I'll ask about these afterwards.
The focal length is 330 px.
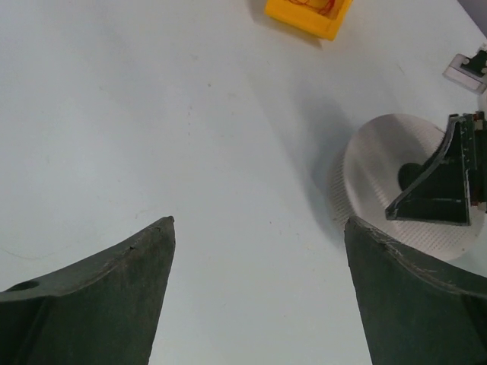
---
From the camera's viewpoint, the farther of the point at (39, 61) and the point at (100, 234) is the point at (39, 61).
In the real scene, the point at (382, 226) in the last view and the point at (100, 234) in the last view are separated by 32.8 cm, point to point.
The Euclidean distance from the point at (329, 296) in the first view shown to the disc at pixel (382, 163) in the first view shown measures 17.9 cm.
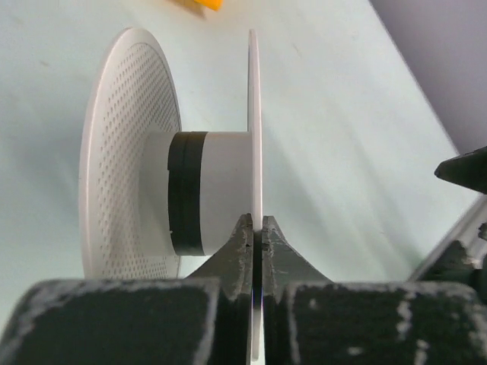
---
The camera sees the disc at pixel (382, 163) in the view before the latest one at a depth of 40.4 cm.
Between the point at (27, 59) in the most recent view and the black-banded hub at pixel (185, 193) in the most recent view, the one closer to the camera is the black-banded hub at pixel (185, 193) in the most recent view.
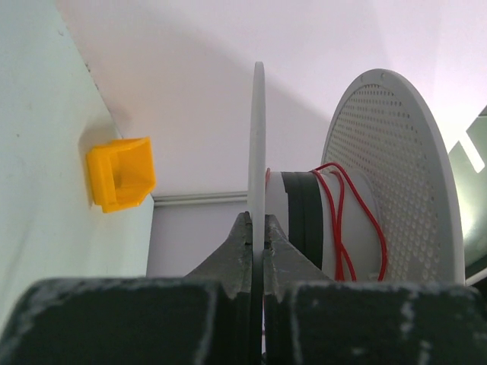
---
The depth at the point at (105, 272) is 66.1 cm.
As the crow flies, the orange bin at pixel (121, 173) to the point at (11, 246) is 35.5 cm.
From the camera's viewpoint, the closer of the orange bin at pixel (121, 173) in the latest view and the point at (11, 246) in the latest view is the point at (11, 246) in the latest view.
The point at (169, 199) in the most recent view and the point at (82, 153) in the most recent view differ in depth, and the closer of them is the point at (82, 153) in the most recent view.
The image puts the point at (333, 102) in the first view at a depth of 50.7 cm.
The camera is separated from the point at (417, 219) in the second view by 51.7 cm.
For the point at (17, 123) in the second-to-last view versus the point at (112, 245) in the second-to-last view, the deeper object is the point at (17, 123) in the second-to-last view.
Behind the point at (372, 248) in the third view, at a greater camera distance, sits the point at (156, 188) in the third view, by 87.3 cm.
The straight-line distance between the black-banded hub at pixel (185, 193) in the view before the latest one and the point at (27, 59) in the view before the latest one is 29.0 cm.
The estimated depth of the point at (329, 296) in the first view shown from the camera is 39.8 cm.
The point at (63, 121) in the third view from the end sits 42.4 cm from the camera.
